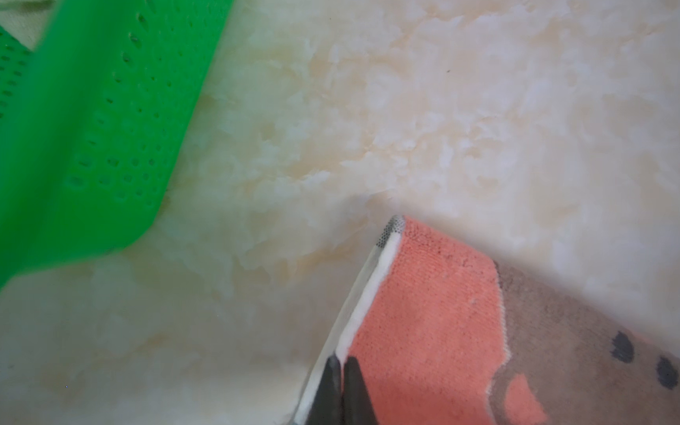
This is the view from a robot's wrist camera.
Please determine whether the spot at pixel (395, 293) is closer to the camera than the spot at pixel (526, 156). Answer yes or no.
Yes

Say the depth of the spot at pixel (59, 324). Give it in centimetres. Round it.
The depth is 15 centimetres.

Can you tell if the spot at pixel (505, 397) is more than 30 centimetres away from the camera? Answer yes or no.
No

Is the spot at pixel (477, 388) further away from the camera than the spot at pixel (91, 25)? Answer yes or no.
Yes

